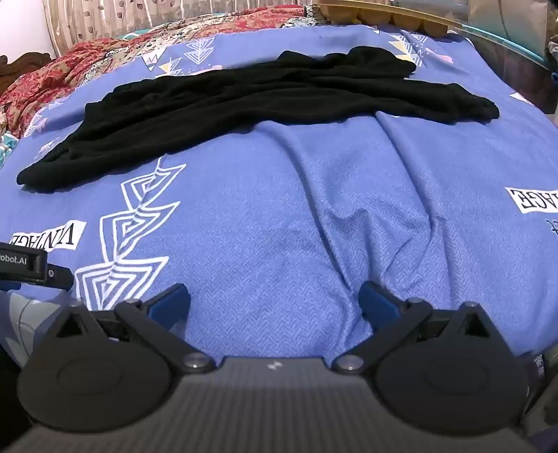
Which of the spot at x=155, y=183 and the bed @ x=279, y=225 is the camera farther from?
spot at x=155, y=183

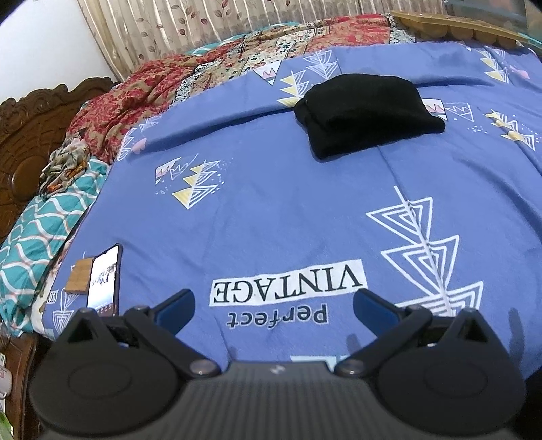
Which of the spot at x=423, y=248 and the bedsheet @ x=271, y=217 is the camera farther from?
bedsheet @ x=271, y=217

